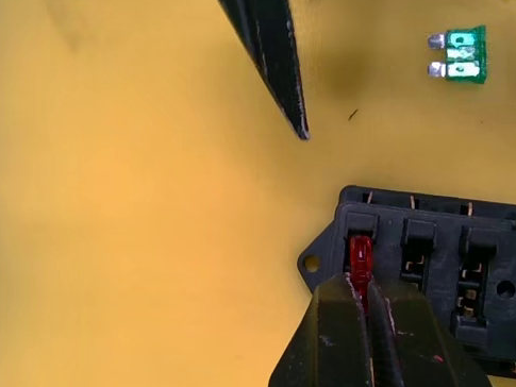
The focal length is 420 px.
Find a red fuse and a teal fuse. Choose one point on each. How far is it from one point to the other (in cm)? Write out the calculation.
Red fuse: pixel (361, 242), depth ≈ 11.2 cm
Teal fuse: pixel (465, 64), depth ≈ 13.3 cm
Gap in the image plane ≈ 6.9 cm
Depth gap = 13.3 − 11.2 = 2.1 cm
Straight-line distance = √(gap in the image plane² + depth gap²) = √(6.9² + 2.1²) = 7.2 cm
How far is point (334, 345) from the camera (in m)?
0.067
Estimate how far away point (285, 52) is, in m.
0.099
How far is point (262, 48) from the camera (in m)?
0.097
